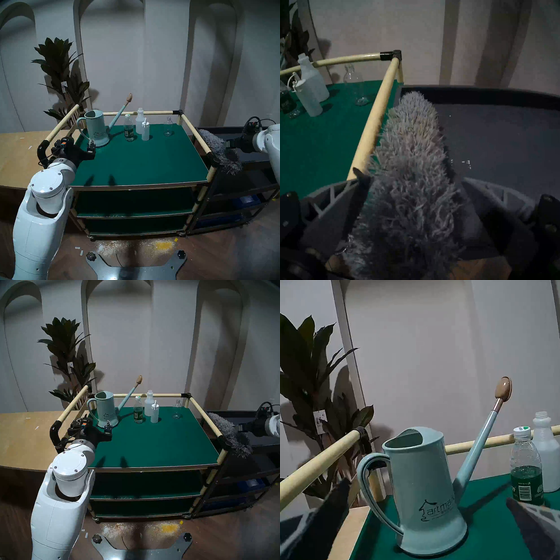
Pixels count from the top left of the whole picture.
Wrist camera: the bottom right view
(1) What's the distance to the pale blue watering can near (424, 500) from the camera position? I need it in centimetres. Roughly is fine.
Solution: I'd estimate 40 cm.
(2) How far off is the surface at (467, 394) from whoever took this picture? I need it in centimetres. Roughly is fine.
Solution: 164 cm, roughly.
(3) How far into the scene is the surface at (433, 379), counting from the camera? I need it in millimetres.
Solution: Approximately 1638 mm.
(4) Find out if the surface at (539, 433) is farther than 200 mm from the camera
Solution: yes
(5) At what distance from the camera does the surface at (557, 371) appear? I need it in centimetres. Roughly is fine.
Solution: That's 144 cm.
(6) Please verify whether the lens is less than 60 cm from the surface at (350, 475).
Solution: no
